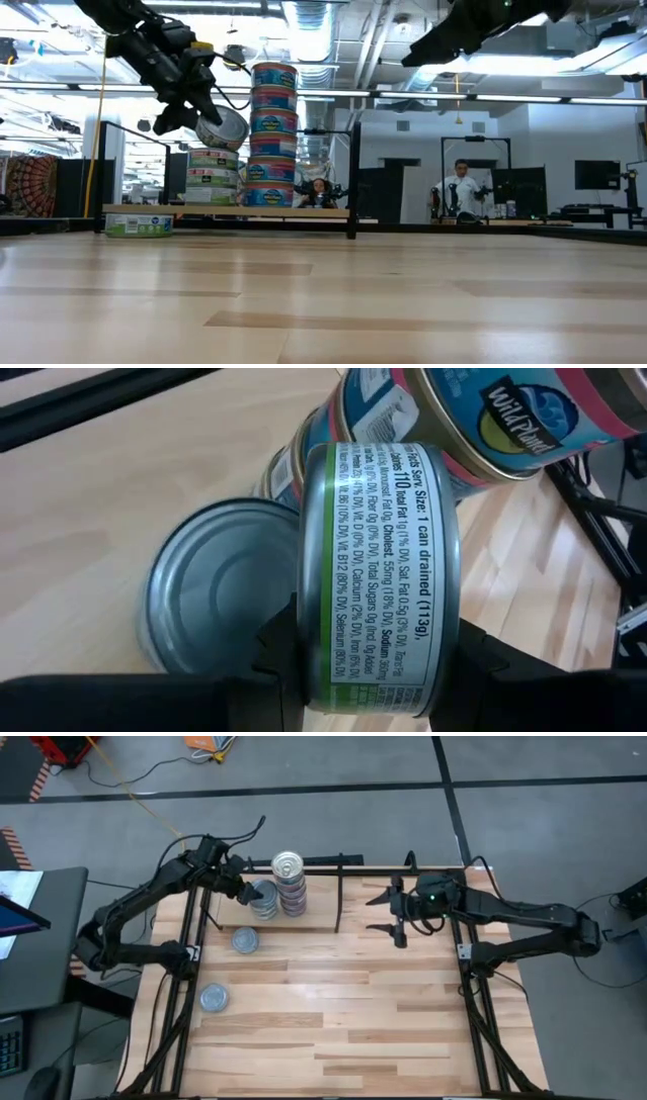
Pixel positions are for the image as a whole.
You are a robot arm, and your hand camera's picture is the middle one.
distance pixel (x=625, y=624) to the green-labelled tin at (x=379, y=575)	81.8 cm
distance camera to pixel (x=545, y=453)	10.2 cm
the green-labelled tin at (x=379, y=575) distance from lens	7.1 cm
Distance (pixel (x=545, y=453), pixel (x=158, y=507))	20.1 cm
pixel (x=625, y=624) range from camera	63.6 cm
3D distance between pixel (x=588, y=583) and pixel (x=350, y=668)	73.3 cm
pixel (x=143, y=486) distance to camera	20.1 cm
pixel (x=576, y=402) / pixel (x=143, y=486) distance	21.4 cm
